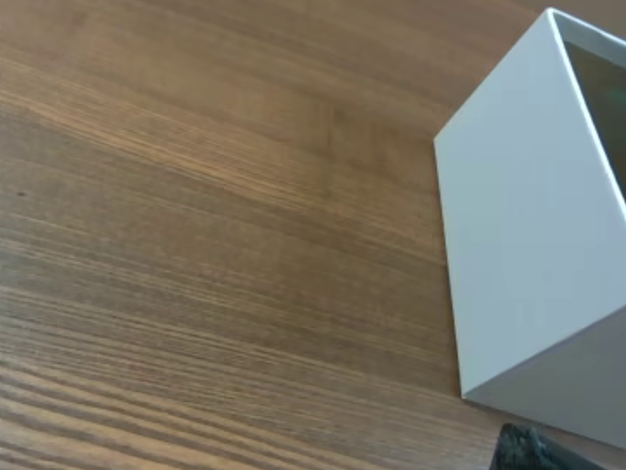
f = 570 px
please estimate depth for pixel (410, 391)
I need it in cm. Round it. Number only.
26
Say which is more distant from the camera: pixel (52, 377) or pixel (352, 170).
pixel (352, 170)
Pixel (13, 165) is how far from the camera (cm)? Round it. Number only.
24
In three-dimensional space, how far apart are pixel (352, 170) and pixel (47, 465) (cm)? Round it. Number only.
23
